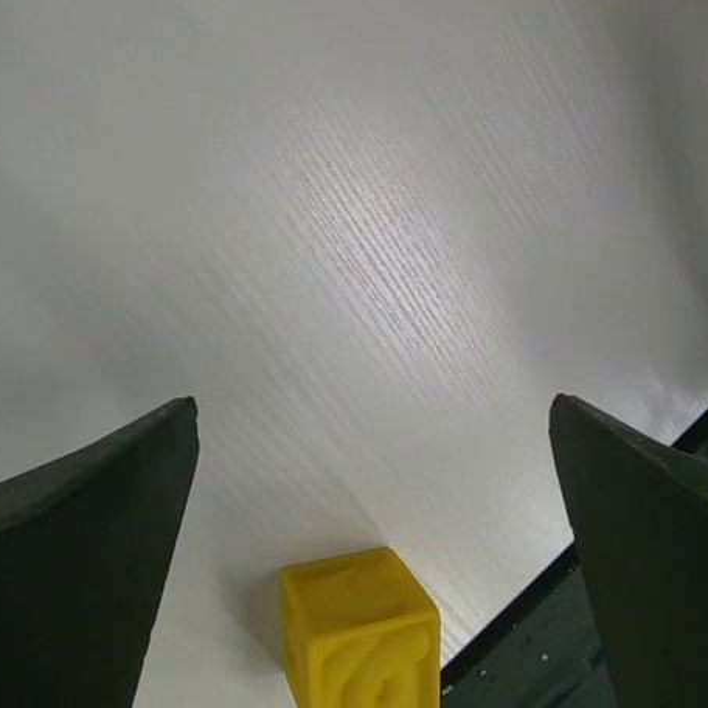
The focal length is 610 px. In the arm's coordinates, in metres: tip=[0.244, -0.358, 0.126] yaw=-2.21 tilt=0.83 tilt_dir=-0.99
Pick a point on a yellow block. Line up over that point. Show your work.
Yellow block: pixel (359, 631)
Going straight down, the gripper lands at: (283, 354)
Gap right in the image ≈ 0.017 m
Gap up in the image ≈ -0.101 m
Image right, in the arm's axes = (cos(yaw), sin(yaw)) = (cos(-2.21), sin(-2.21)) = (-0.597, -0.803)
Image up, in the arm's axes = (-sin(yaw), cos(yaw)) = (0.803, -0.597)
Move = gap right × image right + gap up × image up = 0.017 × (-0.597, -0.803) + (-0.101) × (0.803, -0.597) = (-0.091, 0.047) m
Goal = tip + move = (0.244, -0.358) + (-0.091, 0.047) = (0.153, -0.311) m
Distance to move = √((-0.091)² + 0.047²) = 0.102 m
Lined up already (within 0.02 m)? 0.102 ≥ 0.02, so no
